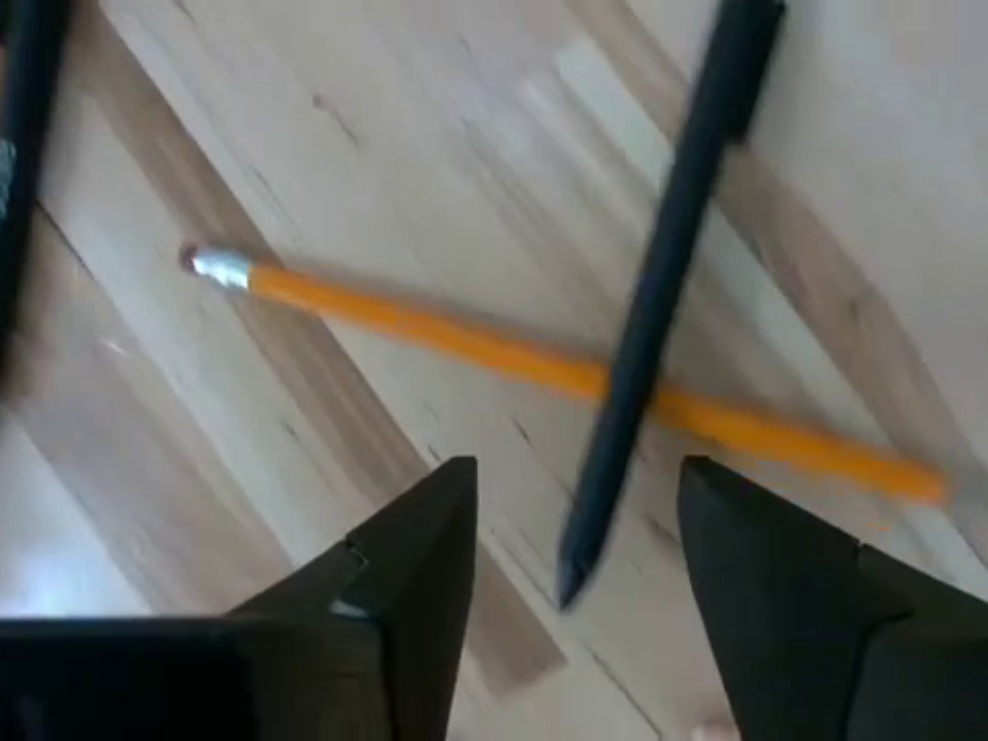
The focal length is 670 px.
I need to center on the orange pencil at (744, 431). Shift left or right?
Right.
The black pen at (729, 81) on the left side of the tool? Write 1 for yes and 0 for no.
0
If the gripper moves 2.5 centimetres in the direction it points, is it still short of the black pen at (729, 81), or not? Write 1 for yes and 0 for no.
1
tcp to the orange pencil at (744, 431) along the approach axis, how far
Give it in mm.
Roughly 31 millimetres.
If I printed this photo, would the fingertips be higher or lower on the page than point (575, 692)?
Higher.
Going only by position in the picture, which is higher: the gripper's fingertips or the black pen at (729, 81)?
The black pen at (729, 81).
